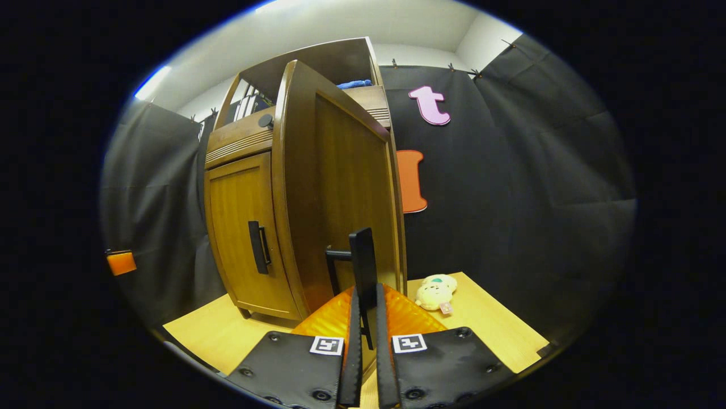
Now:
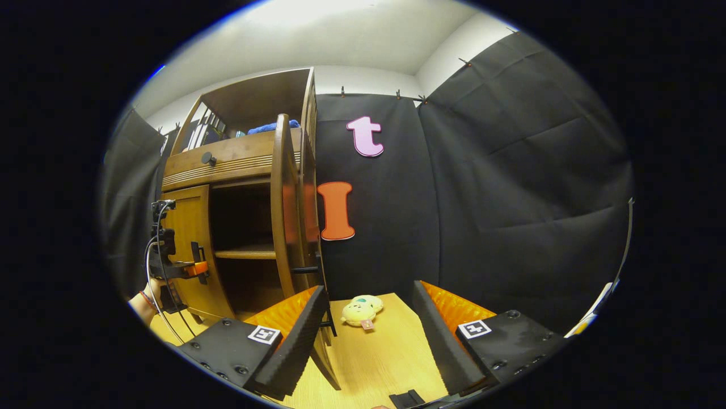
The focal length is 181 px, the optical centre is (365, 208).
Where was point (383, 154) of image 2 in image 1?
[451, 123]
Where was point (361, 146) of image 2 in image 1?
[427, 115]
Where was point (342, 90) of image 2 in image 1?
[394, 62]
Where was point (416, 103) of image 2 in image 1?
[471, 76]
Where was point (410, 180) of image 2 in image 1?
[480, 152]
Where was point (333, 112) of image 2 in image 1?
[391, 82]
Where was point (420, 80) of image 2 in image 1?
[462, 58]
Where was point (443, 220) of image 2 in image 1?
[513, 194]
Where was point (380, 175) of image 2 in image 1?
[450, 145]
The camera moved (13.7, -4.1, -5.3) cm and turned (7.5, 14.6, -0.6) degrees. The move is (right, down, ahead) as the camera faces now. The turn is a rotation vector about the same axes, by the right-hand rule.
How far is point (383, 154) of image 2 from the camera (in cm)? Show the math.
In image 1: (451, 123)
Lens distortion: too large to triangulate
Depth by eye ≈ 101.1 cm
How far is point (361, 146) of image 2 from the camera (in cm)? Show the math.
In image 1: (427, 115)
Lens distortion: too large to triangulate
Depth by eye ≈ 98.7 cm
